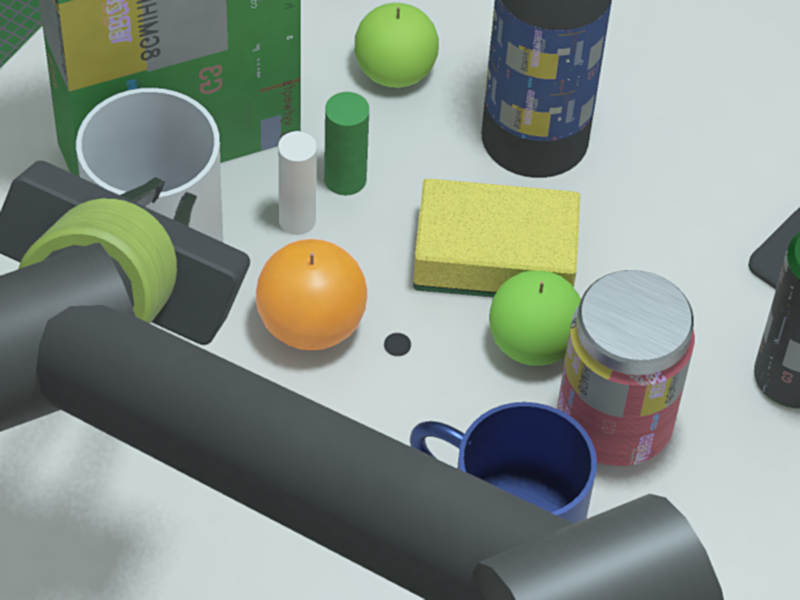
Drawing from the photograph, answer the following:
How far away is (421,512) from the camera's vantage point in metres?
0.92

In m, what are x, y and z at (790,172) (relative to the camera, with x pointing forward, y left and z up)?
(1.604, -0.271, 0.089)

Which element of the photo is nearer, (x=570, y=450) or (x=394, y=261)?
(x=570, y=450)

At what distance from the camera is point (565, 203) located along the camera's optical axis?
60.36 inches

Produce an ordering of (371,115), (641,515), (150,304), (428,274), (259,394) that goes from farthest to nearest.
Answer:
(371,115) > (428,274) > (150,304) > (259,394) > (641,515)

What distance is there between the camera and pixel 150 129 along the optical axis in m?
1.51

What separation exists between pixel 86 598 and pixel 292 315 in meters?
0.22

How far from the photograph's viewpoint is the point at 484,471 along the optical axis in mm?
1438

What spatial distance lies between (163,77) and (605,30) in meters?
0.29

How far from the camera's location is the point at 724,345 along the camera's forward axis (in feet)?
4.97

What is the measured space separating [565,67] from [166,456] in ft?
1.90

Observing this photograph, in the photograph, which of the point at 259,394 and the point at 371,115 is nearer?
the point at 259,394

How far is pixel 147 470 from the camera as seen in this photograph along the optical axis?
4.737ft

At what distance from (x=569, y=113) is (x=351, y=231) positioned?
0.547ft

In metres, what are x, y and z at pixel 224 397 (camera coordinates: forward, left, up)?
(0.989, 0.075, -0.042)

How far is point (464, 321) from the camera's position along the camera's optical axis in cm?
152.0

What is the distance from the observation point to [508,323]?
4.805 feet
